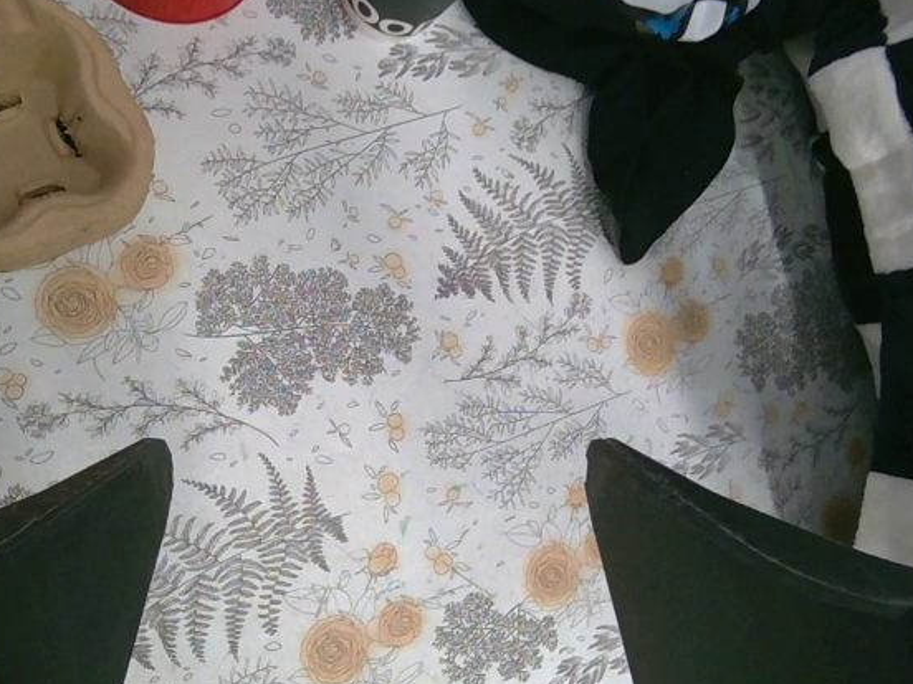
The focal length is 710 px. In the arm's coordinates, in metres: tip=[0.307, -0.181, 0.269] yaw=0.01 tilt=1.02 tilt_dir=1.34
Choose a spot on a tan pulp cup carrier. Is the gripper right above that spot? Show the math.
Tan pulp cup carrier: pixel (0, 129)
Where the gripper would land: (218, 435)
Error right in the picture ≈ -0.110 m
Error up in the picture ≈ 0.142 m
Picture right, in the arm's axes = (cos(yaw), sin(yaw)) = (cos(0.01), sin(0.01)) = (1.000, 0.010)
Picture up, in the arm's axes = (-sin(yaw), cos(yaw)) = (-0.010, 1.000)
Move = error right * picture right + error up * picture up = -0.110 * (1.000, 0.010) + 0.142 * (-0.010, 1.000) = (-0.111, 0.141) m
New position = tip + move = (0.307, -0.181) + (-0.111, 0.141) = (0.196, -0.040) m
Length of the move = sqrt((-0.111)^2 + 0.141^2) = 0.179 m
Lined up (within 0.02 m)? 0.179 >= 0.02, so no
